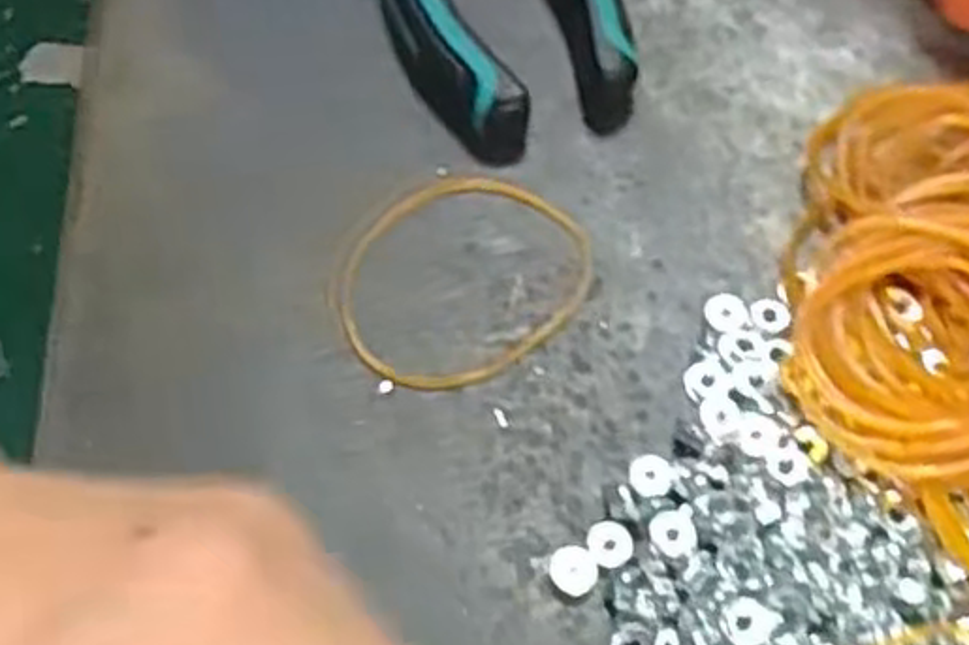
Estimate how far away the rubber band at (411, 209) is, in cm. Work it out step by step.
Opposite edges: (332, 286), (595, 286)
Actual size ≈ 6.0 cm
Size in pixels = 595 − 332 = 263 px
Focal length ≈ 1190 px
Distance = focal length × actual size / size in pixels = 1190 × 6.0 / 263 = 27.1 cm
